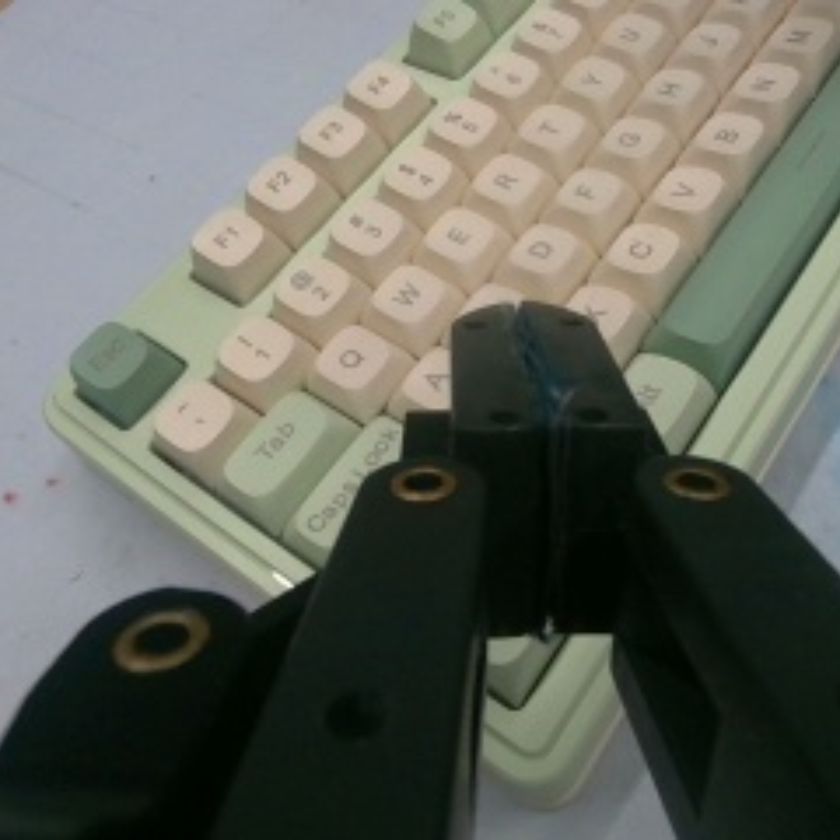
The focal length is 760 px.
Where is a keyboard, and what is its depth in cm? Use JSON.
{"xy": [642, 162], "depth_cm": 17.1}
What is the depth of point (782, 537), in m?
0.070
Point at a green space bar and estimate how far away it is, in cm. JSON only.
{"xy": [726, 302], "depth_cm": 15.0}
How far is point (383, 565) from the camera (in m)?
0.067
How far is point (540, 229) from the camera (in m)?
0.167
